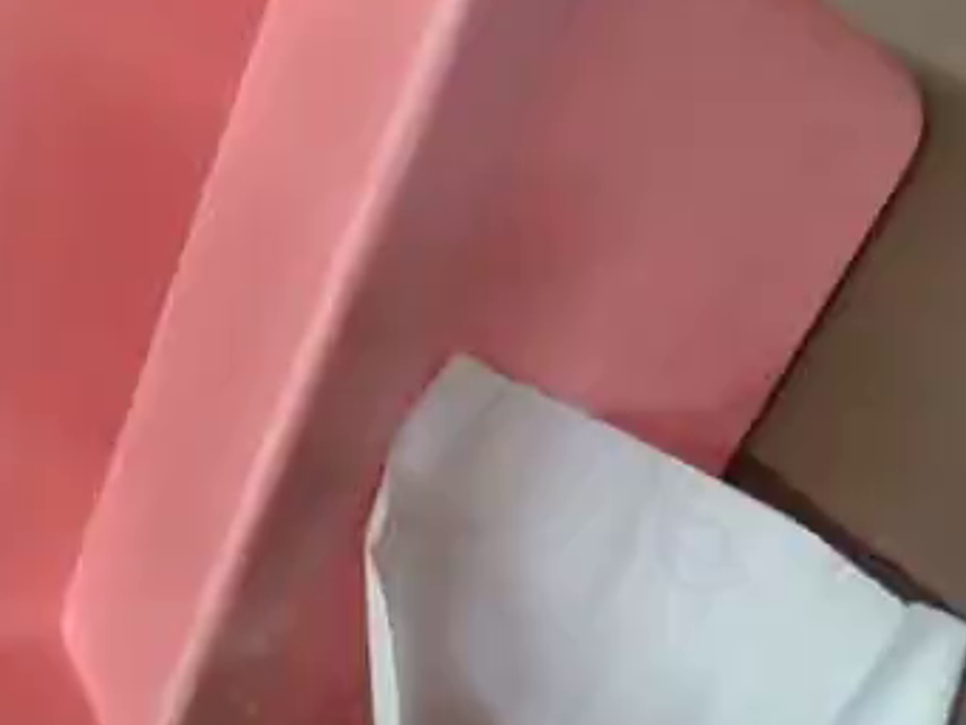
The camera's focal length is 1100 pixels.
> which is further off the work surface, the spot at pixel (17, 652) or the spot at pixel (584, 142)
spot at pixel (584, 142)
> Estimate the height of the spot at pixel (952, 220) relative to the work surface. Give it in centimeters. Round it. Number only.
0
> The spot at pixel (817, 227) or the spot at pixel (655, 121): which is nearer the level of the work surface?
spot at pixel (817, 227)
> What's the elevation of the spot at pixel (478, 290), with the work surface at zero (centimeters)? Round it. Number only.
8
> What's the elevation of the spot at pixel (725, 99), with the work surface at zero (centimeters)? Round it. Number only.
5
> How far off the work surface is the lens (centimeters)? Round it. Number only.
17
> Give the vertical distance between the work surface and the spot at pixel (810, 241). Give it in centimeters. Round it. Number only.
2
